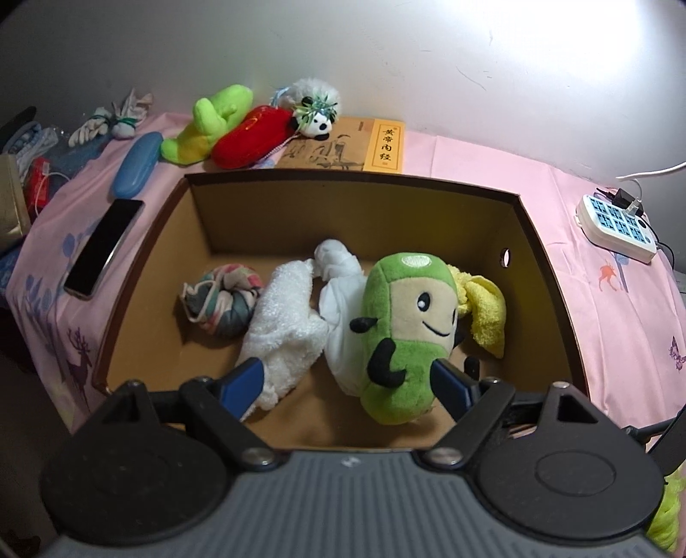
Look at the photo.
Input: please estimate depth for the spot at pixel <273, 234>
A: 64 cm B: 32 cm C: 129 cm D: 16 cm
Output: B
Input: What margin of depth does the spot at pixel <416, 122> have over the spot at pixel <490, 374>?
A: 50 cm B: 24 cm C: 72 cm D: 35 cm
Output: B
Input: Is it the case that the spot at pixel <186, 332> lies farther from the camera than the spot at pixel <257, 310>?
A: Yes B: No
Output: A
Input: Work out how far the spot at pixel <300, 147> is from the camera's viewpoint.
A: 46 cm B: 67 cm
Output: A
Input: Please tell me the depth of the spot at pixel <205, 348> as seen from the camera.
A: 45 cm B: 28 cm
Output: B
